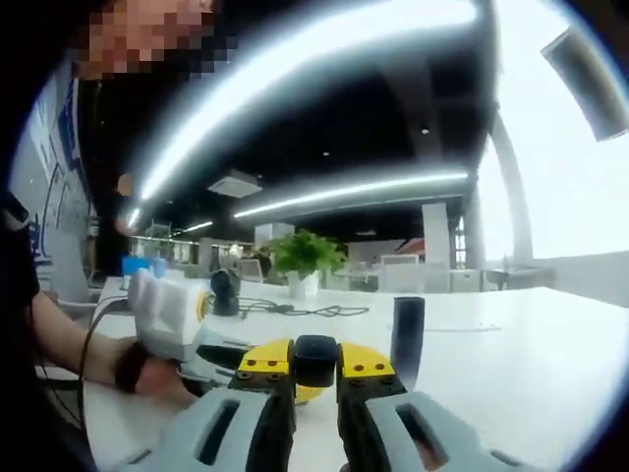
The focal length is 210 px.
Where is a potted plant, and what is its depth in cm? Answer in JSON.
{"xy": [302, 255], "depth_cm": 87.4}
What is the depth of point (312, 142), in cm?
275.6
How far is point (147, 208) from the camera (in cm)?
382.6
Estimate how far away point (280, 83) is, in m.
1.656
